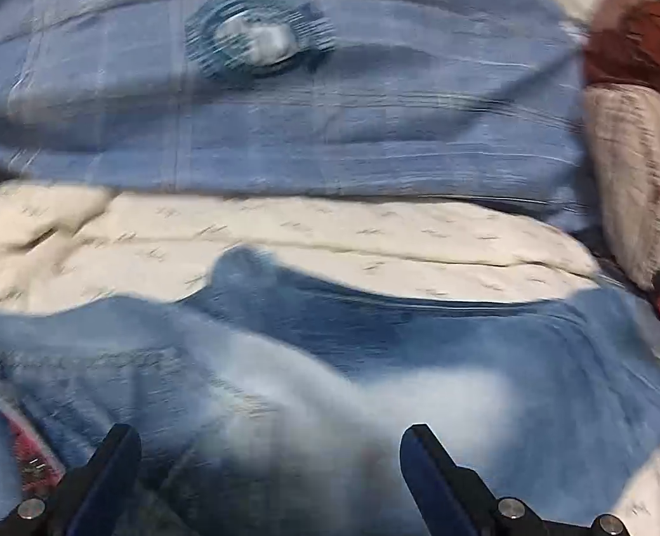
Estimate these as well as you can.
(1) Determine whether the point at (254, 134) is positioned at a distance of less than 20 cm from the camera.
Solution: No.
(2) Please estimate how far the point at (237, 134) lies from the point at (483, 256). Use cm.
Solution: 28.2
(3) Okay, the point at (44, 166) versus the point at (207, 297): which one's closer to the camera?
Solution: point at (207, 297)
